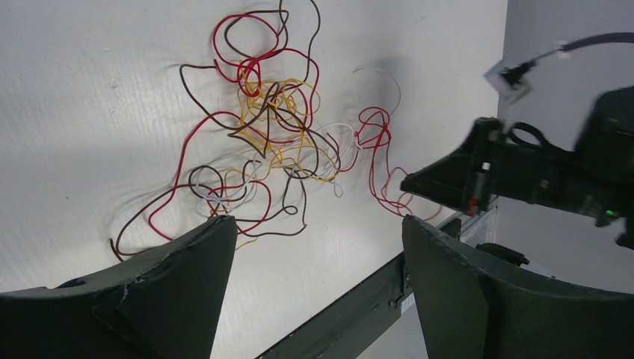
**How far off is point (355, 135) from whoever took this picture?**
0.40 m

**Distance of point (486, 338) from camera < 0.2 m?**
Yes

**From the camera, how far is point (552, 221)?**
0.73 m

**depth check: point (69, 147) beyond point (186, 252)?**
Yes

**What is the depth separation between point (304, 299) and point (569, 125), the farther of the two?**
0.23 m

